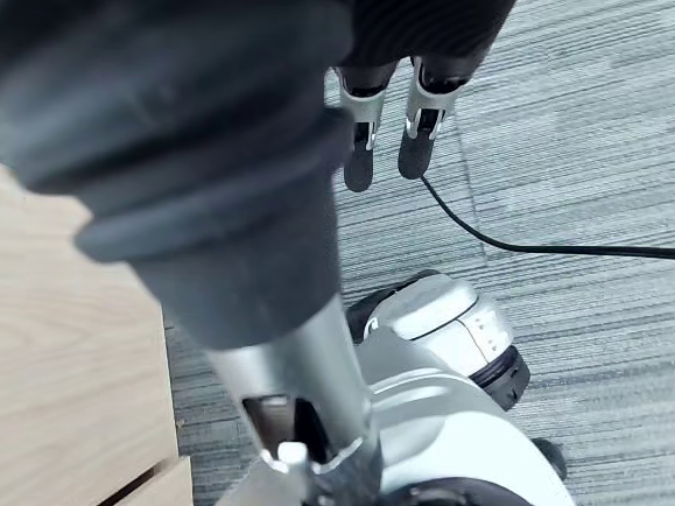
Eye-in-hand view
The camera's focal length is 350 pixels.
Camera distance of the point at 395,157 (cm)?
Roughly 62.9cm.
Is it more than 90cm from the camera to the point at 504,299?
No.
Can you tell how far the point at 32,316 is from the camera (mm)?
Roughly 397mm.
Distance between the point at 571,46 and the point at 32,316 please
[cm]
Roughly 87.1cm.
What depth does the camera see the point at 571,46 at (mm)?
Roughly 605mm.
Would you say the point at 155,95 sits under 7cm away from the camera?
Yes.
